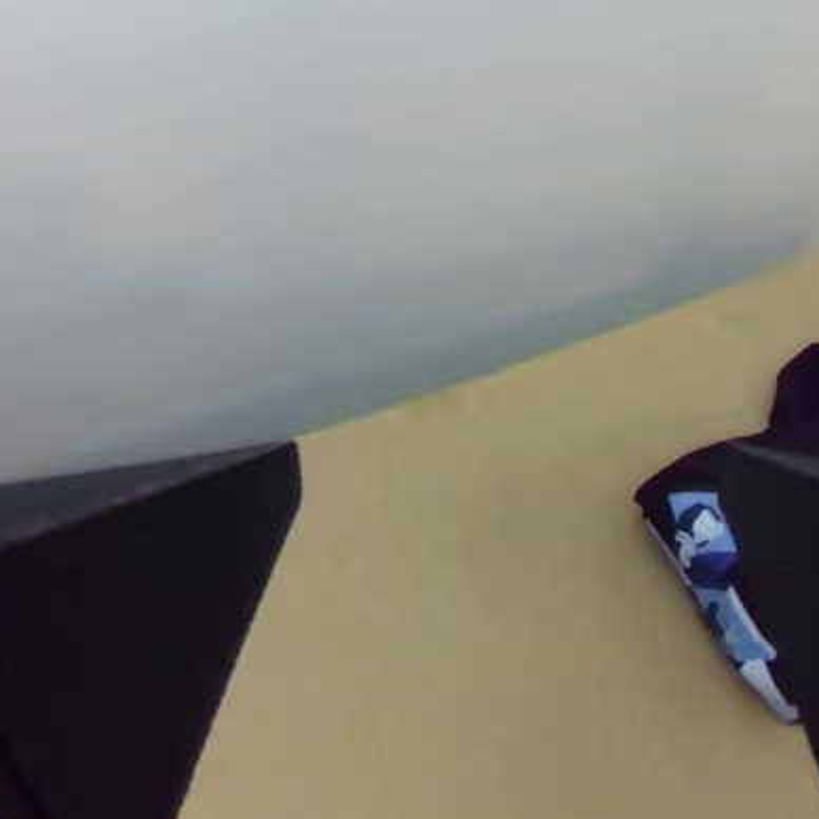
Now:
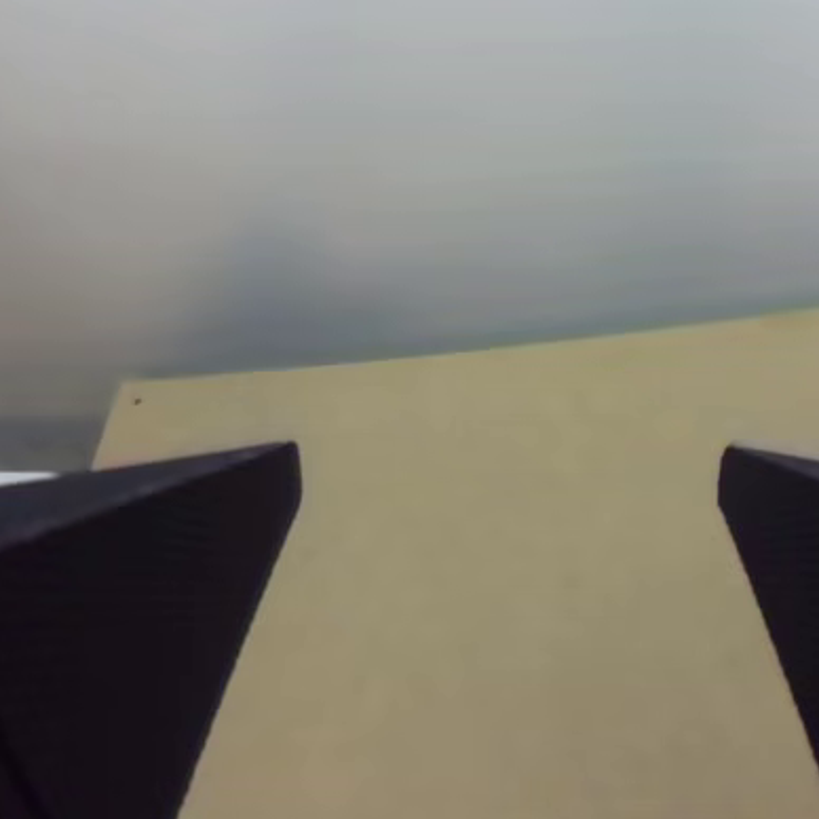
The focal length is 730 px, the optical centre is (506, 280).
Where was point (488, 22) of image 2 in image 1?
[49, 130]
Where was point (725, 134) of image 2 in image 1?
[349, 200]
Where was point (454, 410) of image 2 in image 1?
hidden
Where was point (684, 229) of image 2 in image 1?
[323, 307]
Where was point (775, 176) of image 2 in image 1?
[419, 233]
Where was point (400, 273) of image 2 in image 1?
[28, 408]
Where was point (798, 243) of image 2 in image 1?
[461, 295]
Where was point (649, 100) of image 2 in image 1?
[250, 181]
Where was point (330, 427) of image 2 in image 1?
out of view
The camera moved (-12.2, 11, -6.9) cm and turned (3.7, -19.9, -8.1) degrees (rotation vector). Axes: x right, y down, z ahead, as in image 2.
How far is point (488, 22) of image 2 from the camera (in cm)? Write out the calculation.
In image 1: (49, 130)
Lens distortion: too large to triangulate
Depth ≈ 58.3 cm
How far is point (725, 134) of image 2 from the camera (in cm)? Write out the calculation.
In image 1: (349, 200)
Lens distortion: too large to triangulate
Depth ≈ 66.1 cm
